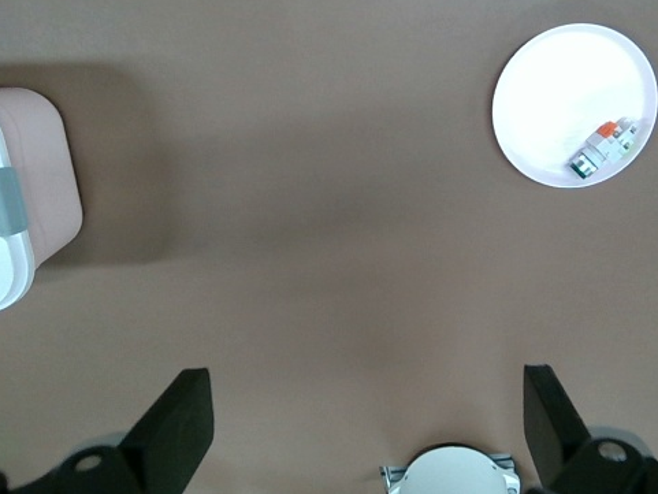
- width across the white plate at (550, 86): 18.6 cm
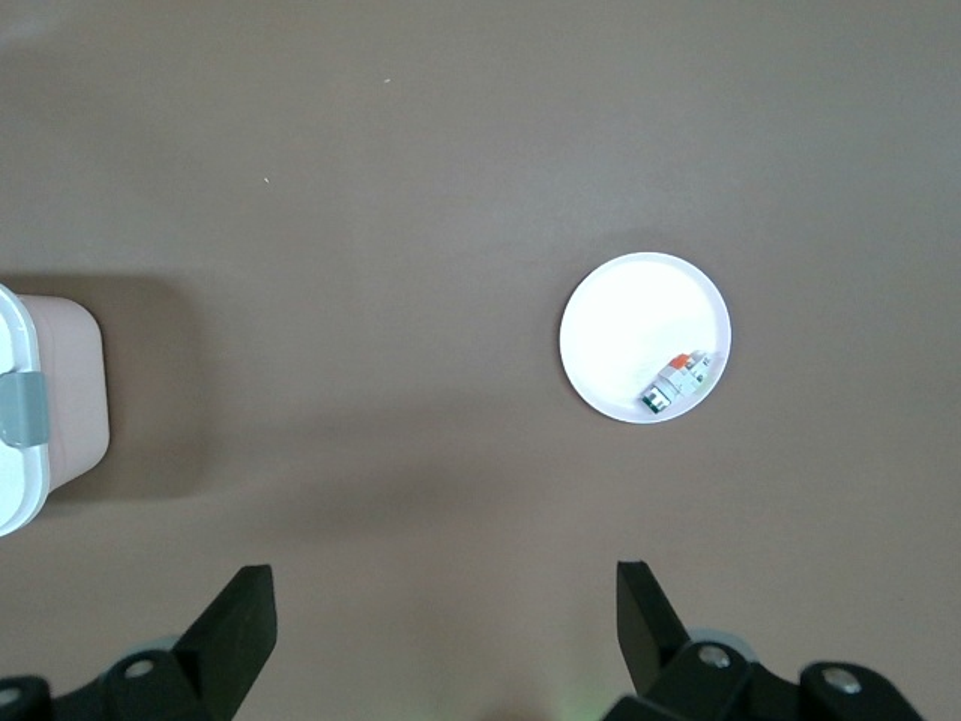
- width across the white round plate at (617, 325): 18.6 cm
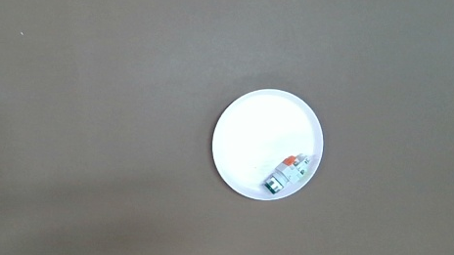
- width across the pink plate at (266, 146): 18.7 cm
